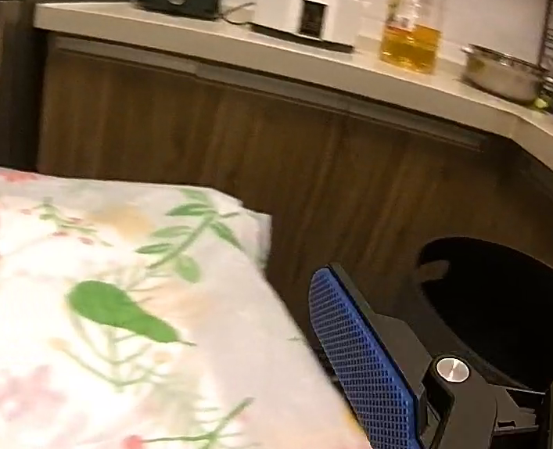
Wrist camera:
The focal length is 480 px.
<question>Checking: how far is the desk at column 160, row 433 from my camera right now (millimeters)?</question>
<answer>251 millimetres.</answer>
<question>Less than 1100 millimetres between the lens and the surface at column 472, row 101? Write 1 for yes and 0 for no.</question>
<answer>1</answer>
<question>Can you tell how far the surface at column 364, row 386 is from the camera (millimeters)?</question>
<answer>93 millimetres.</answer>
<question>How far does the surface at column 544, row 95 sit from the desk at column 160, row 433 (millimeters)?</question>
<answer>1391 millimetres.</answer>
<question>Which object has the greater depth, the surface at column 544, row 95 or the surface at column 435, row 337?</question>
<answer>The surface at column 544, row 95.</answer>
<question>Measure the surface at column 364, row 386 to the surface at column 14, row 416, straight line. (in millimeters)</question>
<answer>211 millimetres.</answer>
